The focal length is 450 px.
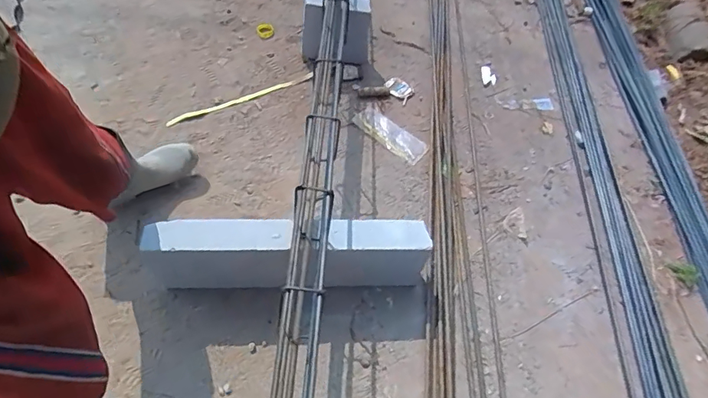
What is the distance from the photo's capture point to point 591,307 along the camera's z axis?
3.714ft

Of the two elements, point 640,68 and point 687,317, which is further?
point 640,68

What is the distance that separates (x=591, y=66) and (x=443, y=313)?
1192mm

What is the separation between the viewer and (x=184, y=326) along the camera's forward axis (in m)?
1.070

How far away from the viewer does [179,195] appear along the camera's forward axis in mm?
1262

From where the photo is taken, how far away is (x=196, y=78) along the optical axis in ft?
4.998

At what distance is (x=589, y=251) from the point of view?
122.7cm

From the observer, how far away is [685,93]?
1.589 metres

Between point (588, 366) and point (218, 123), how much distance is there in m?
1.193

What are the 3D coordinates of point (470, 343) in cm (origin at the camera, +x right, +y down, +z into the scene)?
(26.8, 33.2, 103.2)

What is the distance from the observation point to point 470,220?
125.5 centimetres

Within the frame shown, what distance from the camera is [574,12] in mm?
1865

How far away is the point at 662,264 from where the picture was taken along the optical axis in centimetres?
120.6

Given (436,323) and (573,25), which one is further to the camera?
(573,25)

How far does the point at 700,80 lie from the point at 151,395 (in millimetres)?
1978

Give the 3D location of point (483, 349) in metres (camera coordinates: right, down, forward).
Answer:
(0.296, 0.346, 1.029)

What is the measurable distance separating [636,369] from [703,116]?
99.5 centimetres

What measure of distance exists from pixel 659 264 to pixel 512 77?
31.26 inches

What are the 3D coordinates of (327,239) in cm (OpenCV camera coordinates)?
(-5.6, 8.7, 95.4)

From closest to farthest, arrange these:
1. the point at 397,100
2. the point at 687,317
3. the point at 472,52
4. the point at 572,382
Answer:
the point at 572,382
the point at 687,317
the point at 397,100
the point at 472,52

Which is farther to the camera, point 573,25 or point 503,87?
point 573,25

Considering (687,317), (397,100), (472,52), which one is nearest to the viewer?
(687,317)

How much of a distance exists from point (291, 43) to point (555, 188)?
0.996m
